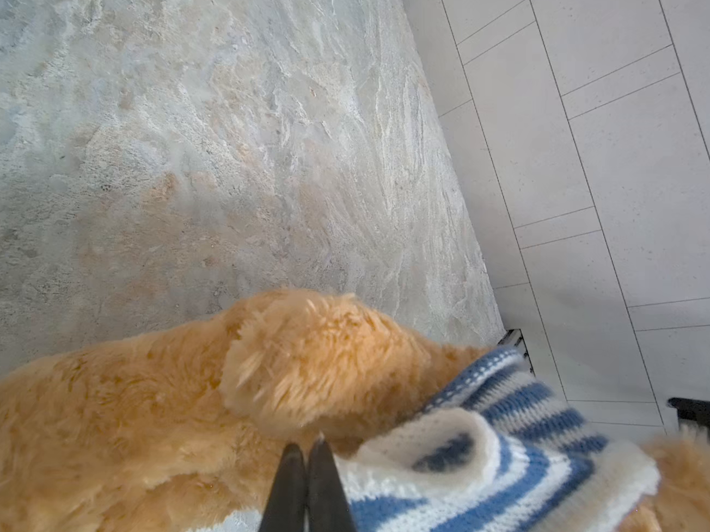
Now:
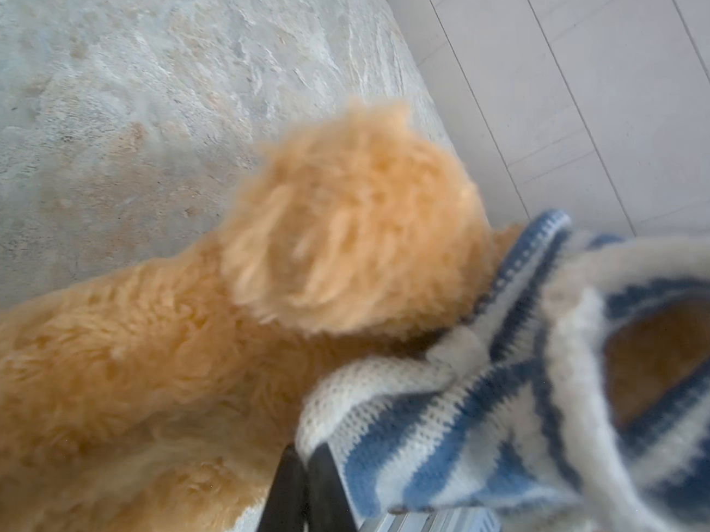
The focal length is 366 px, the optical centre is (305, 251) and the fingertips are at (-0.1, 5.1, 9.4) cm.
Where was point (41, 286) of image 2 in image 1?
[65, 330]
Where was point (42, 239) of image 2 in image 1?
[72, 284]
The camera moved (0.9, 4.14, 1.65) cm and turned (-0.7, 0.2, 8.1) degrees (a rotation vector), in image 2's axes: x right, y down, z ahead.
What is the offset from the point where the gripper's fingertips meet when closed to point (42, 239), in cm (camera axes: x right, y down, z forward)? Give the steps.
Same point in image 1: (72, 284)
Lens distortion: small
With the camera's turn undone = (72, 284) rotated by (0.7, -0.2, -8.1) degrees = (77, 312)
Shift in y = 312 − 239 = 73 px
Pixels from centre = 312 − 251 = 61 px
Depth = (focal length × move down − pixels from centre × move ahead) ÷ shift = (366 × 4.14 − 61 × 1.65) ÷ 73 = (1515.24 − 100.65) ÷ 73 = 1414.59 ÷ 73 = 19.4 cm
Right of the camera = (x − centre x) × depth ÷ focal length = (42 − 305) × 19.4 ÷ 366 = -13.9 cm
Down from the camera = (y − centre y) × depth ÷ focal length = (239 − 251) × 19.4 ÷ 366 = -0.6 cm
From the fingertips = (right, down, depth) − fingertips = (-13.9, -0.6, 19.4) − (-0.1, 5.1, 9.4) = (-13.8, -5.7, 10.0) cm
Between the fingers? no
